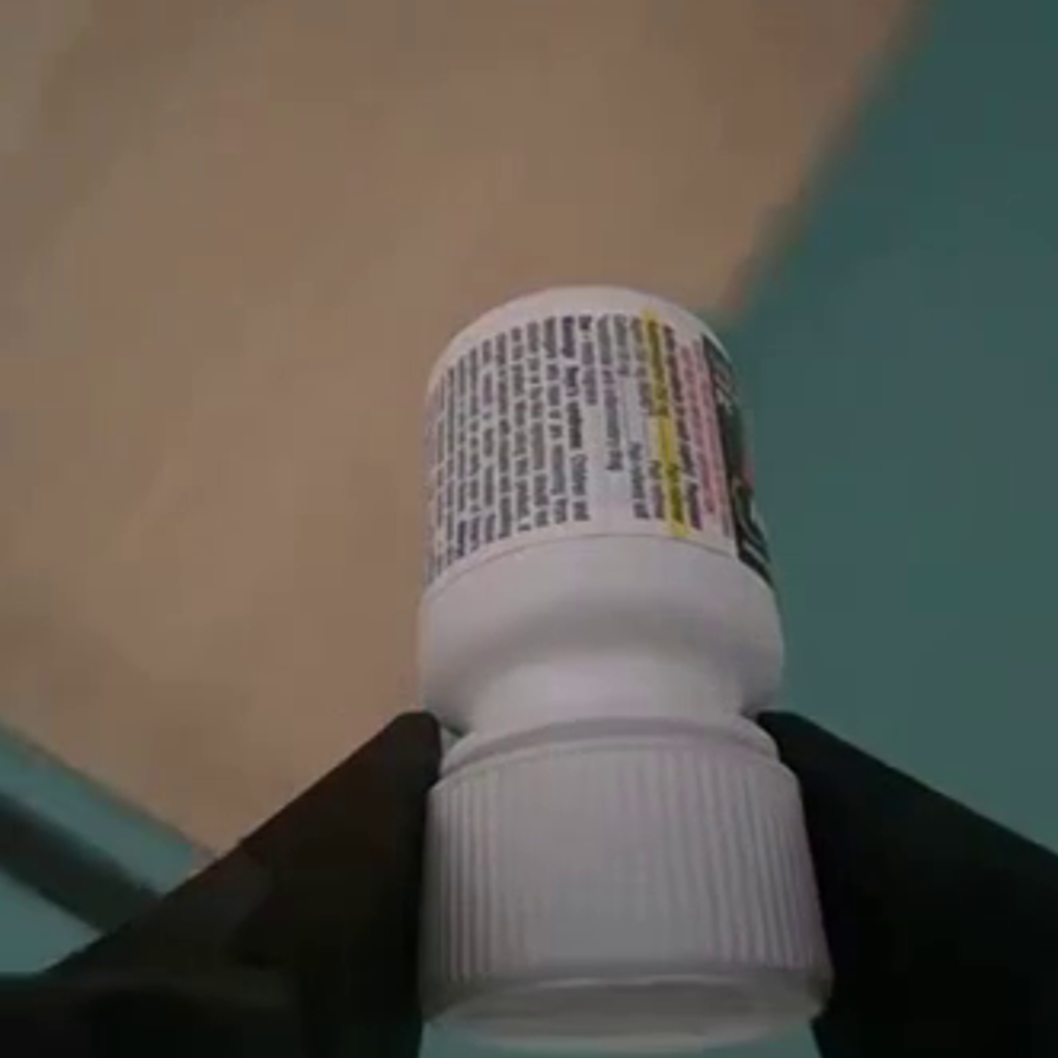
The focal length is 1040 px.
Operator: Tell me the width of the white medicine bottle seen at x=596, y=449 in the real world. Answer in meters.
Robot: The white medicine bottle seen at x=596, y=449: about 0.033 meters.
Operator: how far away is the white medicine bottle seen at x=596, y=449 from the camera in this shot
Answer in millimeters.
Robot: Roughly 96 millimeters from the viewpoint.
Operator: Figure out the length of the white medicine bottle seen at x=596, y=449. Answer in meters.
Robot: Roughly 0.072 meters.
